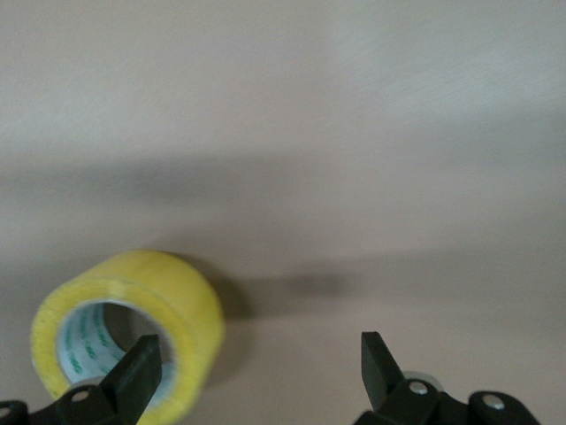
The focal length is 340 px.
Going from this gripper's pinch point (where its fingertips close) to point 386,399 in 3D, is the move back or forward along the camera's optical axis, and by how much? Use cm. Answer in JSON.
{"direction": "back", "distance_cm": 6.3}

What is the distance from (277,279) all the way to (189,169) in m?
0.09

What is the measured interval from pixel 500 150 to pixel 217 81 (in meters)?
0.18

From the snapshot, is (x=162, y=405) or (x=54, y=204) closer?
(x=162, y=405)

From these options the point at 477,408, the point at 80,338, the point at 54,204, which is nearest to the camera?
the point at 477,408

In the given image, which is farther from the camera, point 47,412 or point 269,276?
point 269,276

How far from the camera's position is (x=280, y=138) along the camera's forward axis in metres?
0.21

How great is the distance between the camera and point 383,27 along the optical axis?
7.66 inches

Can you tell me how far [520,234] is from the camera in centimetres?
21.1

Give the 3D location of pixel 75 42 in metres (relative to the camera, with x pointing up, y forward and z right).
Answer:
(0.106, 0.210, -0.130)

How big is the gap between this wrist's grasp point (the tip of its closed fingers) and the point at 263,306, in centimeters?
7.3

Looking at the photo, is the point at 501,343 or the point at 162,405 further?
the point at 501,343

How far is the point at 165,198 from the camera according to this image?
228 mm

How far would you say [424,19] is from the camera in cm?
19.2

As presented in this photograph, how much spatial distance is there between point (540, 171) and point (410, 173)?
76 millimetres

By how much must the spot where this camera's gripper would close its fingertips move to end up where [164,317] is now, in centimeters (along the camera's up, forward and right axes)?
(0.5, 1.7, -5.3)

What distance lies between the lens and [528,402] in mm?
232

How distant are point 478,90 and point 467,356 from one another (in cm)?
17.2

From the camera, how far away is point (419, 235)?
21.7cm

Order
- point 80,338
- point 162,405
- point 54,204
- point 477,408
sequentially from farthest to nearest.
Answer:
1. point 54,204
2. point 80,338
3. point 162,405
4. point 477,408

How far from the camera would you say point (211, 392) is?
0.835 feet

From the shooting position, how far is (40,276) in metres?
0.25

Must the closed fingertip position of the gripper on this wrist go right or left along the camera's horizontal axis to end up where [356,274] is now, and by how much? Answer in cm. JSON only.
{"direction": "right", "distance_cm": 5.8}

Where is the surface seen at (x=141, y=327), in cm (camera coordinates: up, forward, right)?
(-7.9, 23.8, -10.0)

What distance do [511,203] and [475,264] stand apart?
0.04 meters

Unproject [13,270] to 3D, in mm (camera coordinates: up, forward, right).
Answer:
(-42, 249, -199)

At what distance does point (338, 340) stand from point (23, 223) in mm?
237
